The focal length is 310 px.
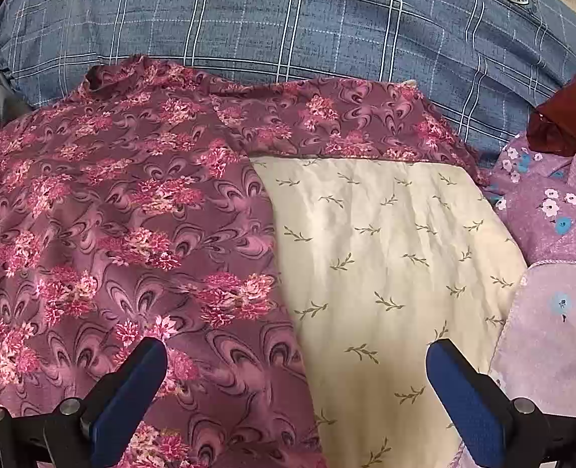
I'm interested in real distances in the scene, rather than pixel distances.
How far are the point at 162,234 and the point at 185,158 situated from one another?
11.8cm

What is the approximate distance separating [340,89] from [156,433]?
1.451 feet

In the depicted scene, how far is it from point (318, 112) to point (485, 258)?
28.9 cm

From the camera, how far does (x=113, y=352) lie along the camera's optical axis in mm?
181

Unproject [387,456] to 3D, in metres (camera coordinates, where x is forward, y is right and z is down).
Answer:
(0.163, 0.067, 0.150)

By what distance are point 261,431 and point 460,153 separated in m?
0.415

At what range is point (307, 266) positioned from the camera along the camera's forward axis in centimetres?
24.6

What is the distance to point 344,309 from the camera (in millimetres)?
225

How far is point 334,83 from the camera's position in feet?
1.334

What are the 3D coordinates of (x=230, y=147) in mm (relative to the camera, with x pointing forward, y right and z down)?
(328, -64, -95)

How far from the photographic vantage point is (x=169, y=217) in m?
0.258

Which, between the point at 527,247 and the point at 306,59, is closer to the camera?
the point at 527,247

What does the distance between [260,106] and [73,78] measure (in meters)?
0.389

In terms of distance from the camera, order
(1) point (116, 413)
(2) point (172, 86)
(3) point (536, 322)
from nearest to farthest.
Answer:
(1) point (116, 413) < (3) point (536, 322) < (2) point (172, 86)

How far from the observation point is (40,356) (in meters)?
0.167

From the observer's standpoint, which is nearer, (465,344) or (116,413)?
(116,413)

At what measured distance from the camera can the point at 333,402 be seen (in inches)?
7.26

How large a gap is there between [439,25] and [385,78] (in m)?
0.129

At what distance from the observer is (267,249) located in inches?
9.25

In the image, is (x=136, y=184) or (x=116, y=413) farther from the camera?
(x=136, y=184)

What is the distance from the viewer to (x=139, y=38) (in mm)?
406

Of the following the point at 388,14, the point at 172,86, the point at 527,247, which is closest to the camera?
the point at 527,247

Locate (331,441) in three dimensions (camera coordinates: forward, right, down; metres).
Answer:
(0.169, 0.028, 0.136)
